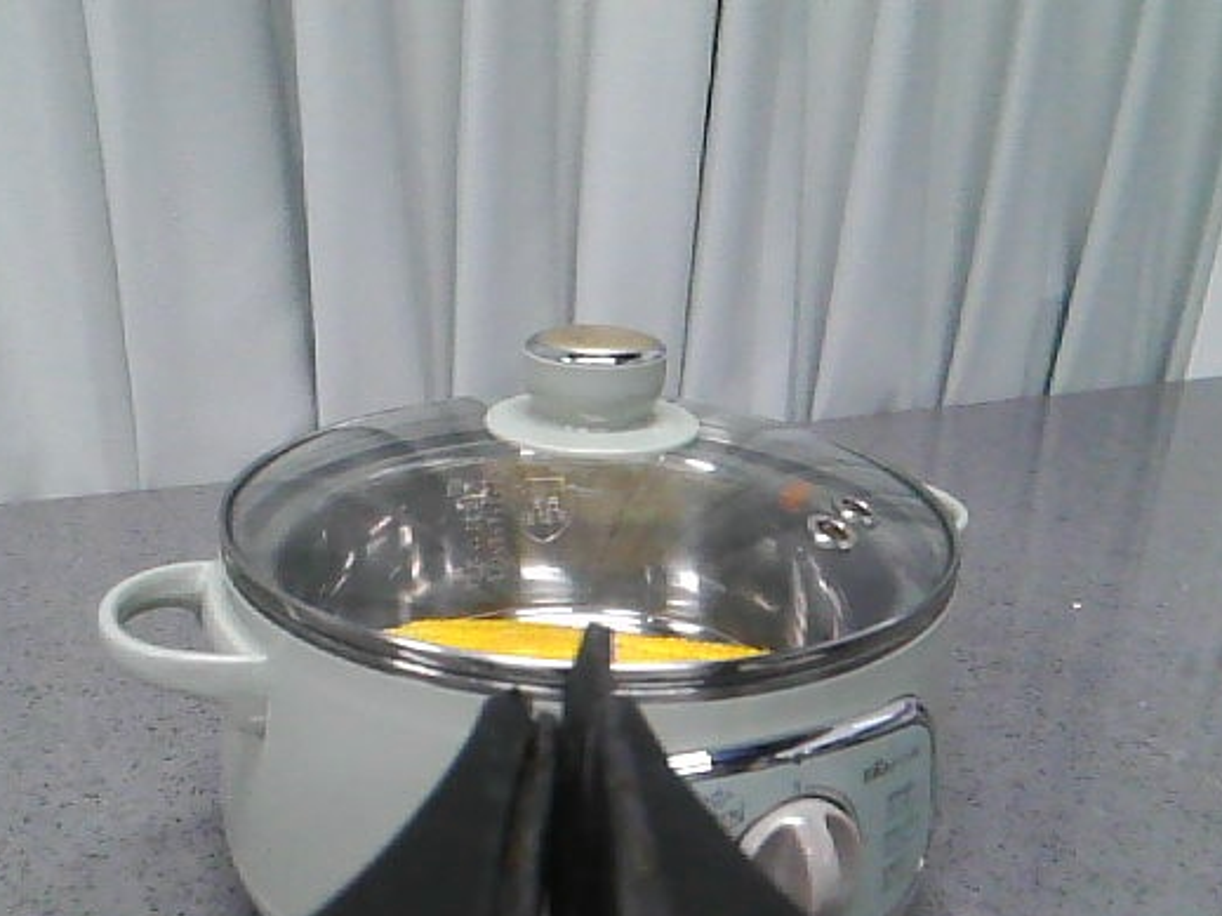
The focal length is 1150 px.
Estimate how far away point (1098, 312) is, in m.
1.021
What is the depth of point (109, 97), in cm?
66.4
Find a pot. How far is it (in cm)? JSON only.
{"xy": [408, 754], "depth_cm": 29.8}
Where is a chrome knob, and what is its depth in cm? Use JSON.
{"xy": [592, 356], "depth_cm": 35.8}
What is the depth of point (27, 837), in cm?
43.5
